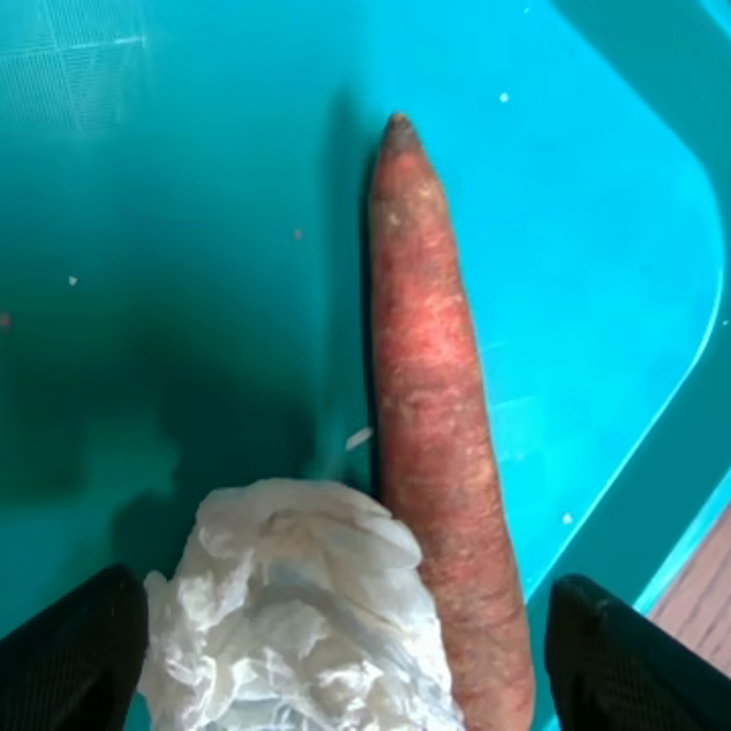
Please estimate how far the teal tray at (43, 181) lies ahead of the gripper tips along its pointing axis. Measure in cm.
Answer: Approx. 3.4 cm.
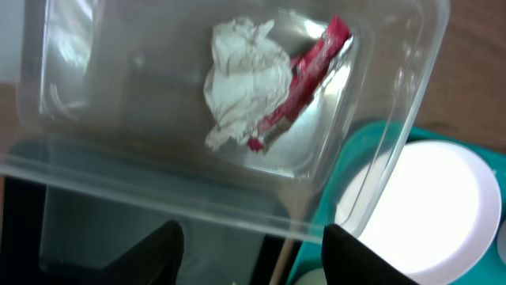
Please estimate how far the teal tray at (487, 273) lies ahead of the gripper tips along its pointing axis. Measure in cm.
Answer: Approx. 15.1 cm.
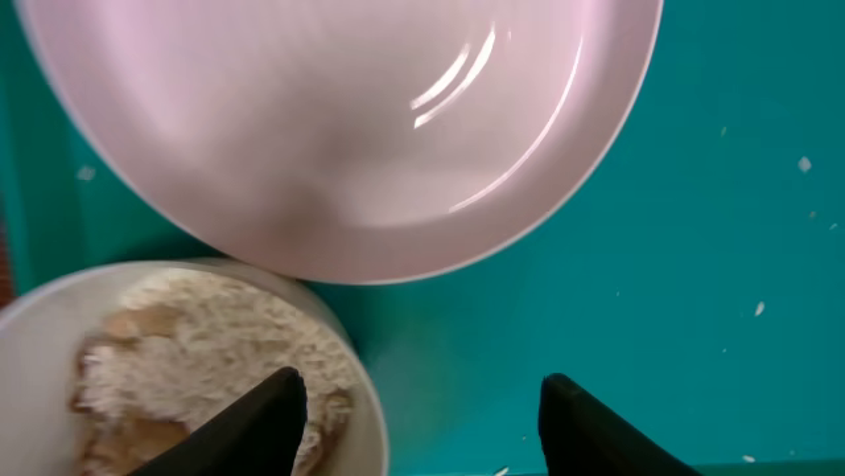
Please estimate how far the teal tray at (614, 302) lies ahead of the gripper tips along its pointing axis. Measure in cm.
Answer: Approx. 8.0 cm.
